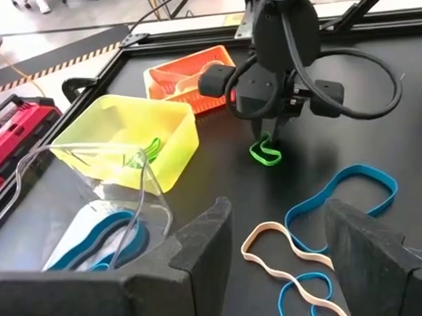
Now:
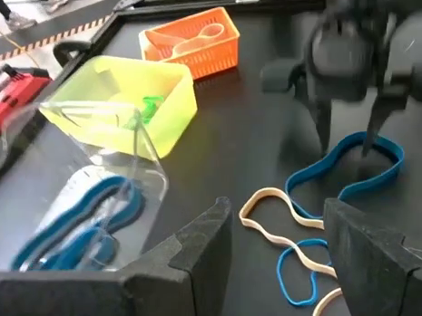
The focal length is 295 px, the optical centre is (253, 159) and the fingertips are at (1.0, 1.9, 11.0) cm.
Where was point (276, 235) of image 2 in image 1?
[277, 270]
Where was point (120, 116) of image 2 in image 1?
[126, 155]
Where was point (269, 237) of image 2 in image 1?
[269, 271]
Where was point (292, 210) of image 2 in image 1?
[292, 244]
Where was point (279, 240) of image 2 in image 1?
[279, 274]
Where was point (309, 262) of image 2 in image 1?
[308, 296]
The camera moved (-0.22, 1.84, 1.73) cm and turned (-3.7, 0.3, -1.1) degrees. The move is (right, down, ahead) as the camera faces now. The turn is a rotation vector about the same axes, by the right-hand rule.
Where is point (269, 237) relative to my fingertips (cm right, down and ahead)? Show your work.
Match in image 1: (269, 271)
Lens distortion: small
Without the rotation = (269, 271) rotated by (3.7, -0.3, 1.1) degrees = (265, 250)
Parallax in y = 250 - 237 = 13 px
Pixels from centre = 250 - 159 = 91 px
Depth = (focal length * move down - pixels from centre * move ahead) / parallax = (295 * 1.84 - 91 * 1.73) / 13 = (542.8 - 157.43) / 13 = 385.37 / 13 = 29.6 cm
Right of the camera = (x - centre x) * depth / focal length = (269 - 253) * 29.6 / 295 = 1.6 cm
Down from the camera = (y - centre y) * depth / focal length = (237 - 159) * 29.6 / 295 = 7.8 cm
Offset = (right, down, depth) - fingertips = (1.6, 7.8, 29.6) - (1.0, 1.9, 11.0) = (0.6, 5.9, 18.6) cm
Would closing now pinch that exact spot? no
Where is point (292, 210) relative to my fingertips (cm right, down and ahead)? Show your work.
Match in image 1: (292, 244)
Lens distortion: small
Without the rotation = (292, 244) rotated by (3.7, -0.3, 1.1) degrees = (288, 224)
Parallax in y = 224 - 210 = 14 px
Pixels from centre = 224 - 159 = 65 px
Depth = (focal length * move down - pixels from centre * move ahead) / parallax = (295 * 1.84 - 65 * 1.73) / 14 = (542.8 - 112.45) / 14 = 430.35 / 14 = 30.7 cm
Right of the camera = (x - centre x) * depth / focal length = (292 - 253) * 30.7 / 295 = 4.1 cm
Down from the camera = (y - centre y) * depth / focal length = (210 - 159) * 30.7 / 295 = 5.3 cm
Offset = (right, down, depth) - fingertips = (4.1, 5.3, 30.7) - (1.0, 1.9, 11.0) = (3.1, 3.4, 19.7) cm
Would closing now pinch that exact spot? no
